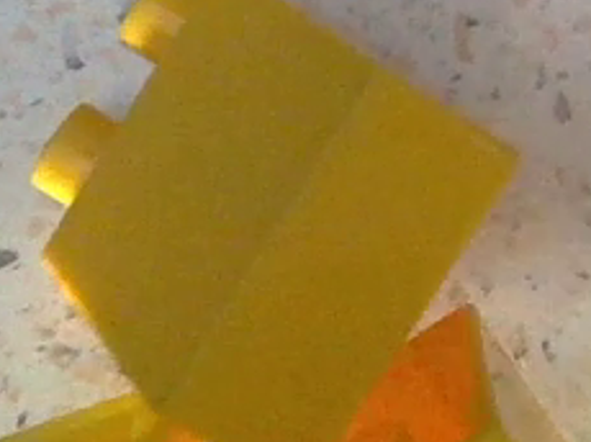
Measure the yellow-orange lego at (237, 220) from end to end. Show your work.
Real size ≈ 3.1 cm
Endpoints: (134, 379), (350, 48)
Apparent size = √((350 − 134)² + (379 − 48)²) = 395 px
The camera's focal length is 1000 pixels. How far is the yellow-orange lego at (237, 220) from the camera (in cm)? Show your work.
Depth = focal length × real size ÷ apparent size = 1000 × 3.1 ÷ 395 = 7.8 cm
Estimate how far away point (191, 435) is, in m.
0.073
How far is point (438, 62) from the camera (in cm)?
10.4
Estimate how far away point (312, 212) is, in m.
0.074
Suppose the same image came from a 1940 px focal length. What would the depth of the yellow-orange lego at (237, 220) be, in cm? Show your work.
Depth = focal length × real size ÷ apparent size = 1940 × 3.1 ÷ 395 = 15.2 cm
